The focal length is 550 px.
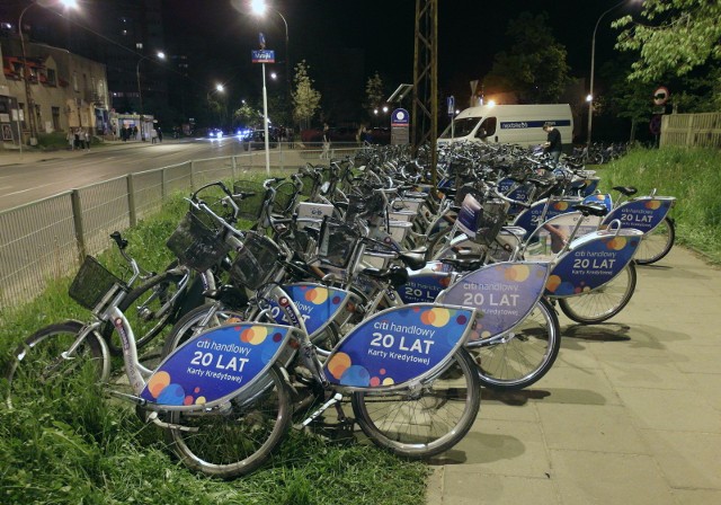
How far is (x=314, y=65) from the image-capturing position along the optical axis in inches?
1718

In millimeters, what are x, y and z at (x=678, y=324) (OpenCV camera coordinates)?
(2830, 636, 4922)

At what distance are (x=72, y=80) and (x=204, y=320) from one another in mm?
52877

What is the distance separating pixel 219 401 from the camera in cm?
267

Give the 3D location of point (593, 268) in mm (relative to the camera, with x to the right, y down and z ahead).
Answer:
(1819, 128, 4328)

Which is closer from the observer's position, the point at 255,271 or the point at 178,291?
the point at 255,271

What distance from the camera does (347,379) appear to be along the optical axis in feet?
9.53

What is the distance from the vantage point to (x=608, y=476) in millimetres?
2814

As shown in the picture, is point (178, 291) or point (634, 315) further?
point (634, 315)

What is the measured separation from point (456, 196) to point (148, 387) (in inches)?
173

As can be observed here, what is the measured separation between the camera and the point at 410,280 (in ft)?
12.8

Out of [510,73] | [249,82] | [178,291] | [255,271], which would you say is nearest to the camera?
[255,271]

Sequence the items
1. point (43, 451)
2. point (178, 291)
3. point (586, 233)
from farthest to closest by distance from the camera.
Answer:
point (586, 233)
point (178, 291)
point (43, 451)

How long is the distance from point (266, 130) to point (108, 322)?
1012cm

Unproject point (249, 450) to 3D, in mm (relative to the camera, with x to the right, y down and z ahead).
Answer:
(-564, 1005, 2814)

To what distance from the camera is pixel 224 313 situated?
312 centimetres

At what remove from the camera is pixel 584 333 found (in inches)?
188

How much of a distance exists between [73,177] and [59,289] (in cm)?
1586

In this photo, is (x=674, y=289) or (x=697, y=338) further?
(x=674, y=289)

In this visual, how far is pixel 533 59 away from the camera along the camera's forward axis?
3547 cm

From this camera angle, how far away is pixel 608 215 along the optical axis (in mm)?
5699

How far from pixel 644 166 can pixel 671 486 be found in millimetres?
10280

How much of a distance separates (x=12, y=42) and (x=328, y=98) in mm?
23879
